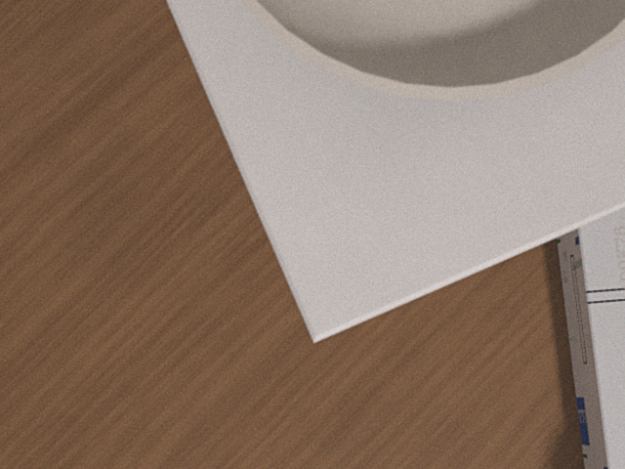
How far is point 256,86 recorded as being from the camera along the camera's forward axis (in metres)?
0.23

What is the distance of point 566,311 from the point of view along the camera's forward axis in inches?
18.47

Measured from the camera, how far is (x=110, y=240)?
47.6cm

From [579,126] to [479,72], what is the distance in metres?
0.03

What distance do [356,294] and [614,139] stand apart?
2.82 inches

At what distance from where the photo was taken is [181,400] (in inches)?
18.27

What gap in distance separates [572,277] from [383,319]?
90 millimetres

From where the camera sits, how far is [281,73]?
236mm

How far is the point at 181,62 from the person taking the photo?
1.611 ft

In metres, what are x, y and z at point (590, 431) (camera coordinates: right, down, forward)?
(0.125, 0.089, 0.446)

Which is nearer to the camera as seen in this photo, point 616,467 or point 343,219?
point 343,219

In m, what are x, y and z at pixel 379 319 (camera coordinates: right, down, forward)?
(0.032, 0.040, 0.471)

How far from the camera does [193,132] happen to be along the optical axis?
0.48 metres

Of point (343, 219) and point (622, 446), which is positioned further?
point (622, 446)

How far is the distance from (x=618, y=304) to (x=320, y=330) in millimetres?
247

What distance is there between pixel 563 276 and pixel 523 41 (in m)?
0.26

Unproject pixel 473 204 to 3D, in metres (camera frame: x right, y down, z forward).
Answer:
(0.038, -0.007, 0.231)

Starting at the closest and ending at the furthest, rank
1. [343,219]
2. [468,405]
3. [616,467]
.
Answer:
[343,219], [616,467], [468,405]

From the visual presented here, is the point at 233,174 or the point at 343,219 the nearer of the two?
the point at 343,219

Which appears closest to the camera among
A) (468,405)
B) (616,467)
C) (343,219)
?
(343,219)

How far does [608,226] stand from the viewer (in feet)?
1.44

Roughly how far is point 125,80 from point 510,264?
0.21 metres

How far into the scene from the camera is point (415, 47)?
9.01 inches
